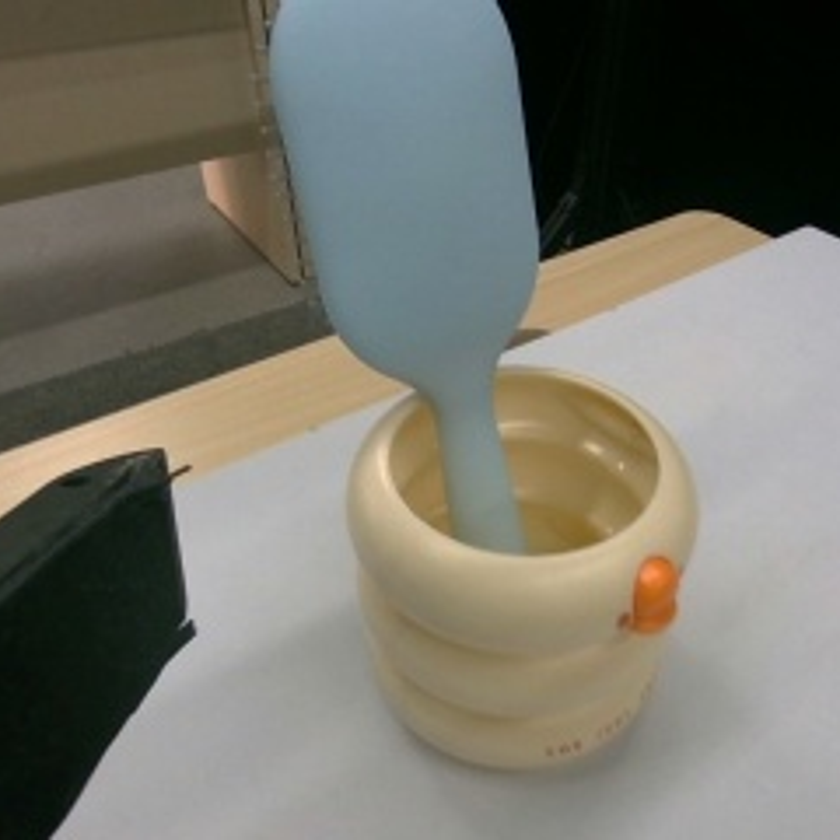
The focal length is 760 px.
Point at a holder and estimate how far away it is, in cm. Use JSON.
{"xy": [526, 607], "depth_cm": 18.9}
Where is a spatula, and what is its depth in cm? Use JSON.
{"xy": [411, 194], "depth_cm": 20.0}
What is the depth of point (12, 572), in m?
0.06
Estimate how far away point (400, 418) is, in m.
0.24
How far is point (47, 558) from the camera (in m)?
0.07
